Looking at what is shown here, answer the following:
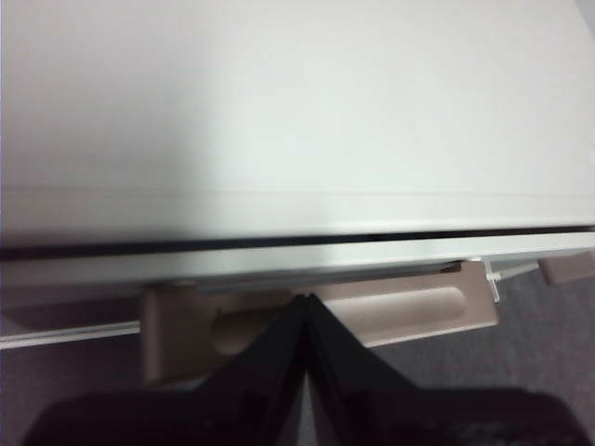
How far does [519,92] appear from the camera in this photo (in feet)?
0.643

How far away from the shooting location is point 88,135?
111 mm

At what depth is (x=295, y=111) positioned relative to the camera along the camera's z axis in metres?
0.140

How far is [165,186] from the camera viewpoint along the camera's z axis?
0.114 meters

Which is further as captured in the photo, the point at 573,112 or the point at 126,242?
the point at 573,112

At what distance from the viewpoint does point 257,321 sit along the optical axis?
128 millimetres

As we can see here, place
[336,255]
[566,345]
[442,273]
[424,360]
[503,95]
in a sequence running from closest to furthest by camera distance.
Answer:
[336,255] < [442,273] < [503,95] < [424,360] < [566,345]

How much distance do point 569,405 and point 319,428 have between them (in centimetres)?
40.9

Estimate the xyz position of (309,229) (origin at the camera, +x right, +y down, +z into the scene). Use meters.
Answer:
(0.001, 0.002, 0.126)

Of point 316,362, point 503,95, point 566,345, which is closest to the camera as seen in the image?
point 316,362

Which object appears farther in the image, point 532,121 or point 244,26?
point 532,121

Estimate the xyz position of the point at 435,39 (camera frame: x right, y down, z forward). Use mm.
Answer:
(57, -80, 185)

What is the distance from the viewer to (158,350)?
0.114 meters

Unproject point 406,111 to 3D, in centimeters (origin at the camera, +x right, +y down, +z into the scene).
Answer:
(3.9, -4.3, 16.1)

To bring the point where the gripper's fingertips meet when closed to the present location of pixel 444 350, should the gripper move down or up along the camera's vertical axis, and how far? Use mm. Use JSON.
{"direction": "down", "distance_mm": 83}

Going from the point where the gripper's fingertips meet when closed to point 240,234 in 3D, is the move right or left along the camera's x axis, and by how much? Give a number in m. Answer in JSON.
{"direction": "left", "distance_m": 0.019}

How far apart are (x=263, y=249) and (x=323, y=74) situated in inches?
2.74

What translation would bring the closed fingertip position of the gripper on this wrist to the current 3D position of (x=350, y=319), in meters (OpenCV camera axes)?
(0.014, 0.002, 0.015)

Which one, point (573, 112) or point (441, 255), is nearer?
point (441, 255)

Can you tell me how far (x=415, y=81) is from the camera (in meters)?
0.169

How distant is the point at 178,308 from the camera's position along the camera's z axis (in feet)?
0.388

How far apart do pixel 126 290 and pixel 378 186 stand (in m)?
0.085

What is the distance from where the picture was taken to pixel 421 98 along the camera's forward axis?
16.7 cm

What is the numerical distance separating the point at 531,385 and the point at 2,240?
1.430 ft

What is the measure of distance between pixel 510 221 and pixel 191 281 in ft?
0.393

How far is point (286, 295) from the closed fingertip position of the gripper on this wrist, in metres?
0.013

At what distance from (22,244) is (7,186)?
0.56 inches
